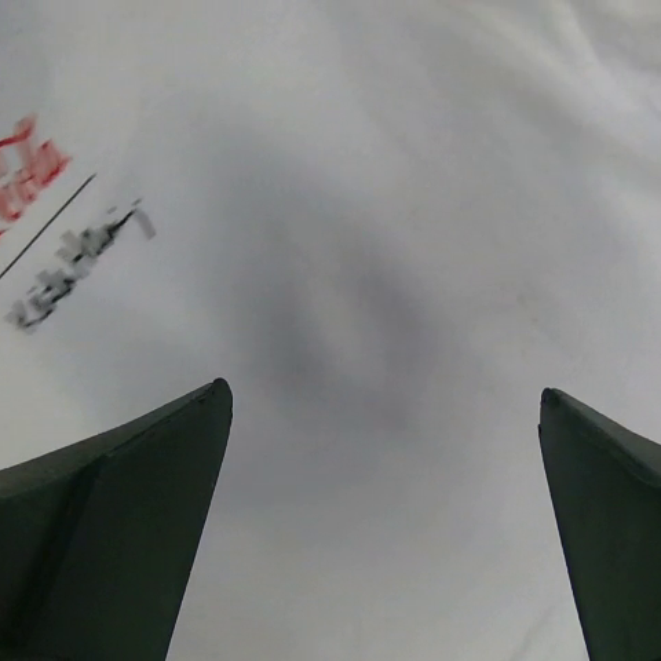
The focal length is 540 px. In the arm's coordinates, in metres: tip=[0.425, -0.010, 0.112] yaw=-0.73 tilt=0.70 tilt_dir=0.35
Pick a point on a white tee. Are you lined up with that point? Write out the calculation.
White tee: at (416, 214)
Going straight down, the gripper lands at: (309, 317)
Offset right in the image ≈ 0.049 m
Offset up in the image ≈ 0.044 m
Image right, in the arm's axes = (cos(yaw), sin(yaw)) = (cos(-0.73), sin(-0.73)) = (0.745, -0.667)
Image up, in the arm's axes = (-sin(yaw), cos(yaw)) = (0.667, 0.745)
Move = offset right × image right + offset up × image up = 0.049 × (0.745, -0.667) + 0.044 × (0.667, 0.745) = (0.066, 0.000) m
Target = tip + move = (0.425, -0.010) + (0.066, 0.000) = (0.491, -0.010) m
Length of the move = √(0.066² + 0.000²) = 0.066 m
Lined up (within 0.02 m)? 0.066 ≥ 0.02, so no
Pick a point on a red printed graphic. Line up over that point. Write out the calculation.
Red printed graphic: at (10, 186)
Going straight down, the gripper lands at: (309, 317)
Offset right in the image ≈ -0.105 m
Offset up in the image ≈ 0.055 m
Image right, in the arm's axes = (cos(yaw), sin(yaw)) = (cos(-0.73), sin(-0.73)) = (0.745, -0.667)
Image up, in the arm's axes = (-sin(yaw), cos(yaw)) = (0.667, 0.745)
Move = offset right × image right + offset up × image up = -0.105 × (0.745, -0.667) + 0.055 × (0.667, 0.745) = (-0.042, 0.111) m
Target = tip + move = (0.425, -0.010) + (-0.042, 0.111) = (0.383, 0.101) m
Length of the move = √((-0.042)² + 0.111²) = 0.119 m
Lined up before the move (within 0.02 m)? 0.119 ≥ 0.02, so no
